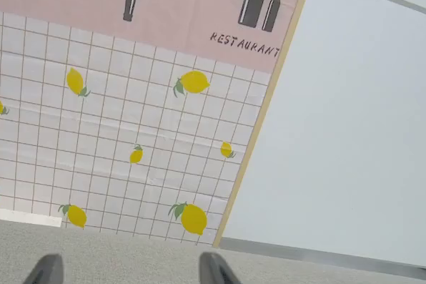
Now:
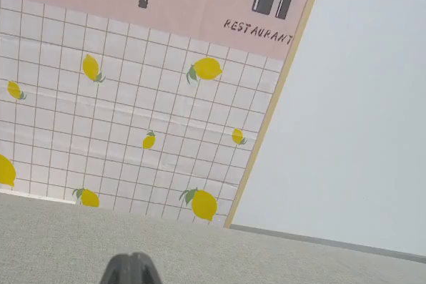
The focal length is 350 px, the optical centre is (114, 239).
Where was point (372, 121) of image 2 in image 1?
[359, 133]
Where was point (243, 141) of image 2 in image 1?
[231, 154]
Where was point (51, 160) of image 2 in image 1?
[36, 176]
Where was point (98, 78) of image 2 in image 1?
[83, 92]
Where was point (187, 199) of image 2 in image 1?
[177, 214]
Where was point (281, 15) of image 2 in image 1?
[268, 27]
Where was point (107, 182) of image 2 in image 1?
[94, 198]
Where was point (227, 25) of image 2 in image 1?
[213, 38]
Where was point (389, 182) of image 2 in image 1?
[377, 193]
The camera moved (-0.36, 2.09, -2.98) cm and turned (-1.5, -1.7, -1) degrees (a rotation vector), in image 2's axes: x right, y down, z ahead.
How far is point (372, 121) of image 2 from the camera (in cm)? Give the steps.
Match in image 1: (359, 133)
Lens distortion: too large to triangulate
Depth by eye ≈ 104.8 cm
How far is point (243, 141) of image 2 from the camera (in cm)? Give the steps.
Match in image 1: (231, 154)
Lens distortion: small
Corrected for the turn = (231, 154) rotated by (1.5, 1.7, 1) degrees = (245, 145)
Shift in y = 145 - 141 = 4 px, too small to triangulate
Depth by eye ≈ 93.0 cm
